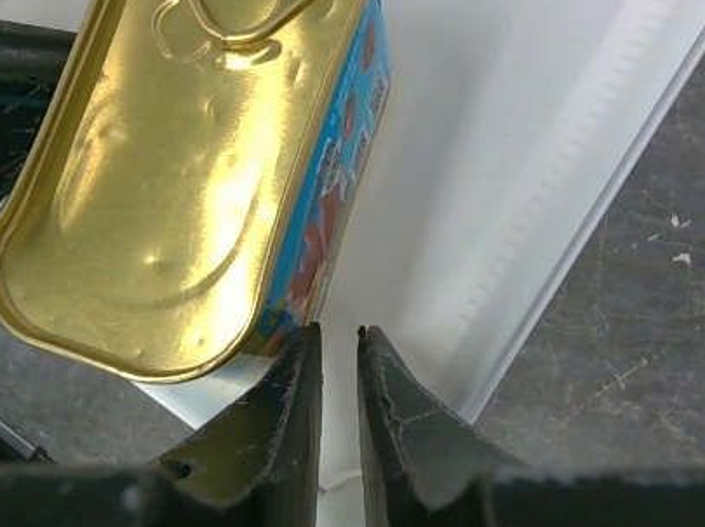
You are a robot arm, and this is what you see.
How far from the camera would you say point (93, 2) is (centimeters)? The depth of point (93, 2) is 13.3 centimeters.
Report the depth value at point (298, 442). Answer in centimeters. Point (298, 442) lies at roughly 9.3 centimeters from the camera.
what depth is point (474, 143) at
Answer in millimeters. The estimated depth of point (474, 143) from the camera is 163 millimeters.
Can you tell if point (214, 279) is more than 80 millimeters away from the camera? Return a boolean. True
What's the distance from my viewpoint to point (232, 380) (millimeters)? Point (232, 380) lies at roughly 160 millimeters from the camera.
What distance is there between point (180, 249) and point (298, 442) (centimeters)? Between point (180, 249) and point (298, 442), the distance is 4.4 centimeters.
